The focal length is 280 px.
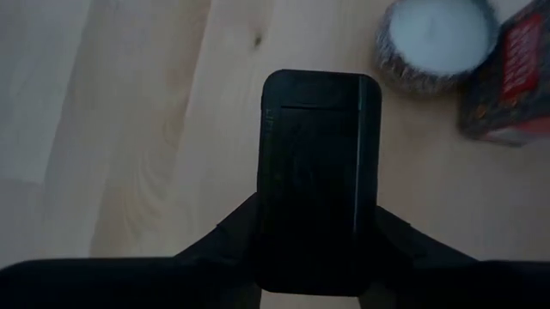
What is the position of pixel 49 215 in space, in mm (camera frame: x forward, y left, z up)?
(187, 155, -40)

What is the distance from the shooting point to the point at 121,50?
19.7 centimetres

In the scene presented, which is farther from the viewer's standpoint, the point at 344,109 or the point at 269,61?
the point at 269,61

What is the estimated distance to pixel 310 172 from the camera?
0.082 meters

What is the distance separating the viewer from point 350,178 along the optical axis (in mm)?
81

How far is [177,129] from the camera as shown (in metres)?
0.188

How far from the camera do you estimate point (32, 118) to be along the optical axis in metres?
0.195

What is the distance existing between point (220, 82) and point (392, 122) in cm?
11.7

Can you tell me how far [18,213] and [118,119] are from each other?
9.3 cm

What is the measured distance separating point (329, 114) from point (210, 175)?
4.73 inches

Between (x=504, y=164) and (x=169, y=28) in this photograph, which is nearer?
(x=504, y=164)

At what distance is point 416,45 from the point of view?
15.2 centimetres

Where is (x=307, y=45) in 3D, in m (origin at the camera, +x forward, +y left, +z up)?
(0.189, -0.020, 0.075)

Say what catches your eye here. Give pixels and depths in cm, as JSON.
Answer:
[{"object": "dark tin", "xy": [317, 179], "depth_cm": 8.2}]

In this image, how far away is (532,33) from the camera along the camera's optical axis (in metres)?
0.126

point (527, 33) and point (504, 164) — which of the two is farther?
point (504, 164)

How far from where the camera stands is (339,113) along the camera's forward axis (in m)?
0.082

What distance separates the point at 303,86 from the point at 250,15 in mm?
137
